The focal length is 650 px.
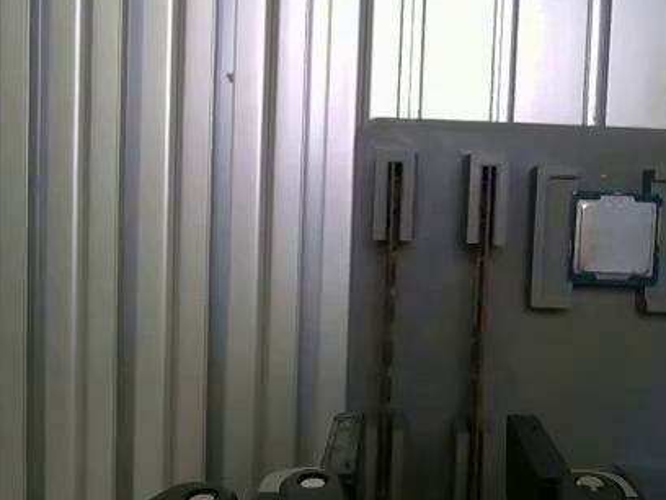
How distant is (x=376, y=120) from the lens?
0.266m

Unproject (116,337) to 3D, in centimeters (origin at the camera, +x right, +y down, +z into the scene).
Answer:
(-9.3, 3.8, 28.9)

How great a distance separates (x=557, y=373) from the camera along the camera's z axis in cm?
26.6

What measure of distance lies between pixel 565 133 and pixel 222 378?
17.9 cm

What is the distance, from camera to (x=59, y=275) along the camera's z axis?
0.952ft

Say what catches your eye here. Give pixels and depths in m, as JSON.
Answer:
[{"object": "ram", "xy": [390, 324], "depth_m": 0.269}, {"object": "processor chip", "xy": [616, 237], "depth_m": 0.247}, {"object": "slatted table", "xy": [115, 244], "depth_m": 0.286}, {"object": "grey tray", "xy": [603, 389], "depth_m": 0.264}]

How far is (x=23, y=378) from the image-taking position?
29.6 centimetres

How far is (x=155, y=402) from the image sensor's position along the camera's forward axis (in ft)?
0.954

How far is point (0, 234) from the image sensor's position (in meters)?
0.291

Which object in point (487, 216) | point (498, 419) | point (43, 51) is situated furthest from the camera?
point (43, 51)

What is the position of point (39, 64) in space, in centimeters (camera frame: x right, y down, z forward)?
(-12.5, -8.0, 28.5)

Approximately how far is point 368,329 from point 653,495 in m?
0.141

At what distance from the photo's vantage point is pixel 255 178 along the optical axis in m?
0.278

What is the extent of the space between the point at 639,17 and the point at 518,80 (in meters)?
0.057

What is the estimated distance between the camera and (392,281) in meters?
0.266

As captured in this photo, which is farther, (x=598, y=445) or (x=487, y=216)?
(x=598, y=445)

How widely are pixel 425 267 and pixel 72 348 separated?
158mm

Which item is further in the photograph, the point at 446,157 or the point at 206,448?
the point at 206,448
